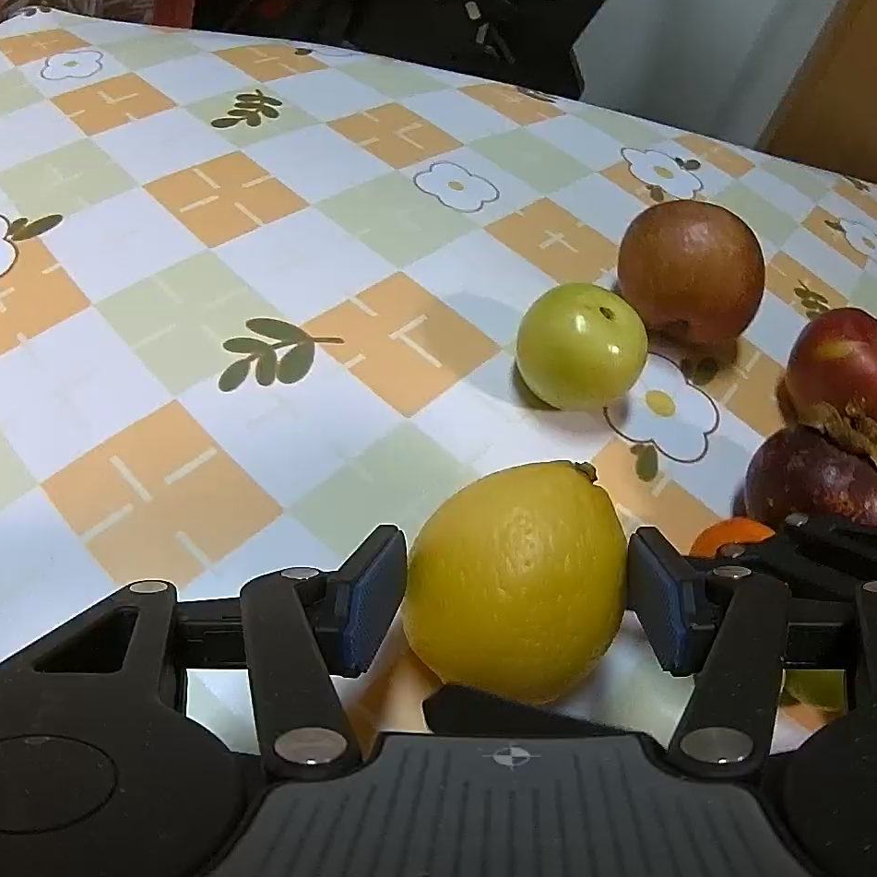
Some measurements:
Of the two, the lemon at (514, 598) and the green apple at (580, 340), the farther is the green apple.
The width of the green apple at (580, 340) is 4.5 centimetres.
